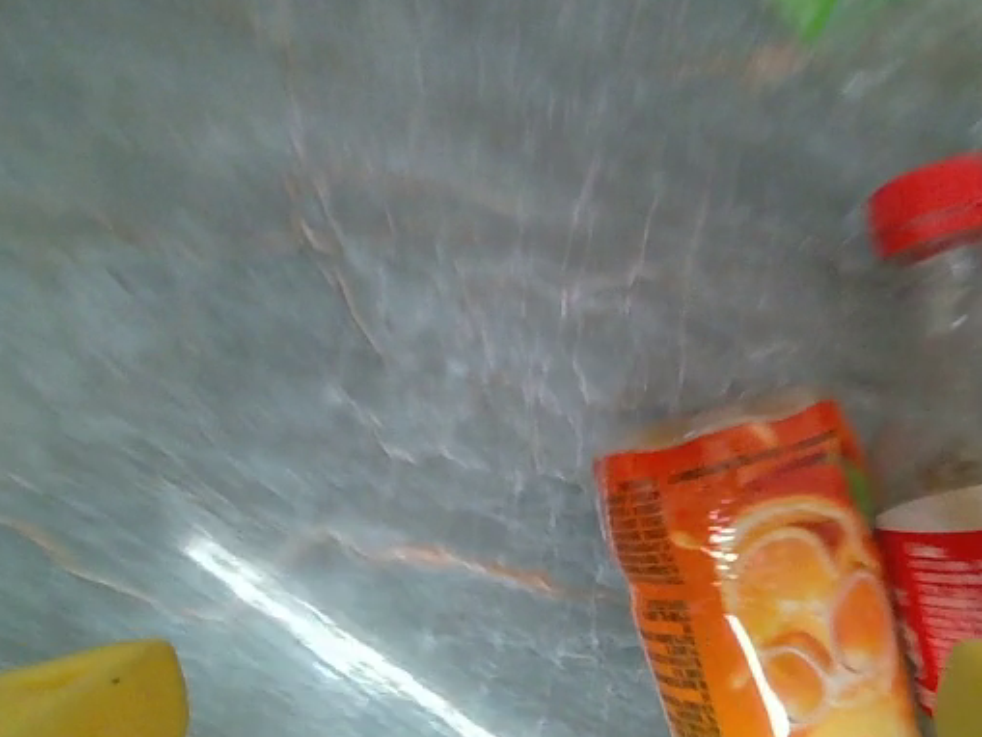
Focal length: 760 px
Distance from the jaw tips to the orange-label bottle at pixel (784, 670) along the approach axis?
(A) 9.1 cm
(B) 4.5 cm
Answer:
B
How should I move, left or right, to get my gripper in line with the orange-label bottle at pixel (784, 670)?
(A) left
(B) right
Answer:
B
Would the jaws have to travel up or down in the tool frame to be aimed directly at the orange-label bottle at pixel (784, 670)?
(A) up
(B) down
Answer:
B
